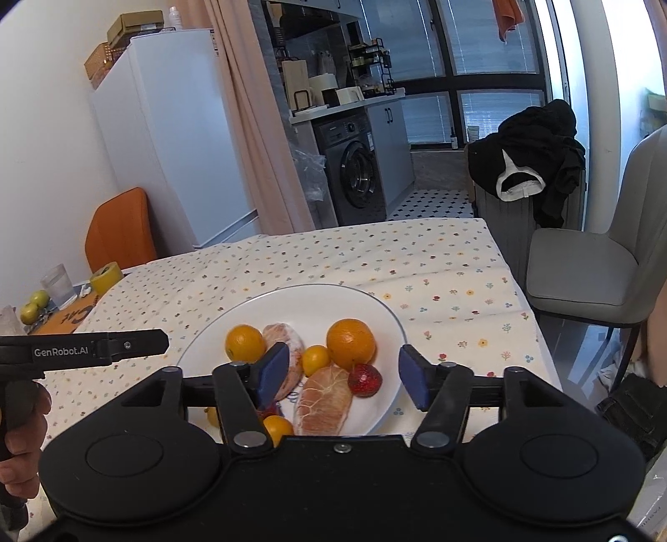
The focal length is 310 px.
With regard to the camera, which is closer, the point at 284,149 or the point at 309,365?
the point at 309,365

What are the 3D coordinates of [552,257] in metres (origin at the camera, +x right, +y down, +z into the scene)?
(0.649, -0.060, 0.805)

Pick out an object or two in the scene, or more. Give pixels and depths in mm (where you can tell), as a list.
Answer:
- white plate (234, 317)
- strawberry (365, 378): 220 mm

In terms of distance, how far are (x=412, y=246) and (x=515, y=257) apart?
2.861 ft

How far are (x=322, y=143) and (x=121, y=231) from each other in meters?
1.11

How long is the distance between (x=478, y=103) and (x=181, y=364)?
2726 mm

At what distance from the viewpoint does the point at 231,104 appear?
1.05 m

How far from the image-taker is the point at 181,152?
0.95 metres

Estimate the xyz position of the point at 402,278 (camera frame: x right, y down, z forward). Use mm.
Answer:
(68, 2, 350)

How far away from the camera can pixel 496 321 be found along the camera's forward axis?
0.25 m

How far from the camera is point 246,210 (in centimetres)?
125.1

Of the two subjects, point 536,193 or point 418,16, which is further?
point 418,16

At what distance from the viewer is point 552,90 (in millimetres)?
1544

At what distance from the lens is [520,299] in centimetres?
28.2

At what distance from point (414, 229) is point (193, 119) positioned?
0.97 m

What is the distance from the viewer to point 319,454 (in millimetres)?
54

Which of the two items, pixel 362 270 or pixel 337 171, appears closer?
pixel 362 270

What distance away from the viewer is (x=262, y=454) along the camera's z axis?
0.171ft
